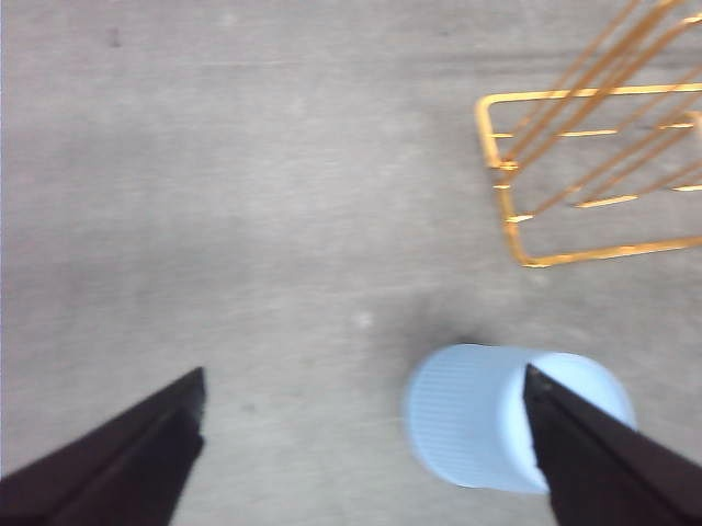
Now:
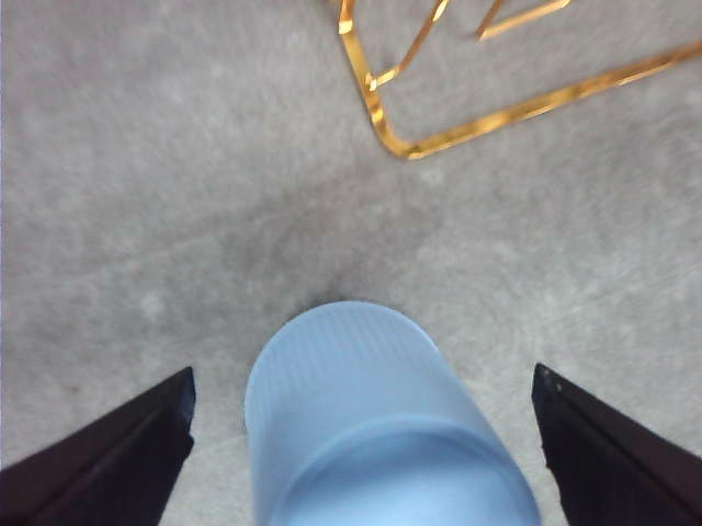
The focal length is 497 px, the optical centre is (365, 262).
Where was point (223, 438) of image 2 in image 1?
[389, 417]
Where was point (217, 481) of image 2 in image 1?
[383, 444]
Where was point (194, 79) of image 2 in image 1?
[414, 198]
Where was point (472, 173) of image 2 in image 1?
[566, 284]
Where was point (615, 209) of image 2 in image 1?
[653, 325]
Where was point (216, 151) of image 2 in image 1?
[419, 239]
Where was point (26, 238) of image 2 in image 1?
[304, 265]
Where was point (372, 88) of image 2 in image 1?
[513, 222]
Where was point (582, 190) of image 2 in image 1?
[633, 309]
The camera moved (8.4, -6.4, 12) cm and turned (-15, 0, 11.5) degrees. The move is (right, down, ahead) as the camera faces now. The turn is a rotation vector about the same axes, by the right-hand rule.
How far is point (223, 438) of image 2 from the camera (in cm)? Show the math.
Same point in image 1: (389, 417)
Lens distortion: small
Without the rotation = (389, 417) rotated by (15, 0, -11.5) degrees = (404, 276)
Parallax in x = 404 - 223 = 181 px
Pixels from centre = 404 - 365 = 39 px
Depth = (focal length * move right - pixels from centre * move ahead) / parallax = (497 * 8.4 - 39 * 12) / 181 = (4174.8 - 468) / 181 = 3706.8 / 181 = 20.5 cm
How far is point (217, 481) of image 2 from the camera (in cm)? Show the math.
Same point in image 1: (383, 444)
Lens distortion: small
Without the rotation = (383, 444) rotated by (15, 0, -11.5) degrees = (403, 301)
Parallax in x = 403 - 217 = 186 px
Pixels from centre = 403 - 365 = 38 px
Depth = (focal length * move right - pixels from centre * move ahead) / parallax = (497 * 8.4 - 38 * 12) / 186 = (4174.8 - 456) / 186 = 3718.8 / 186 = 20.0 cm
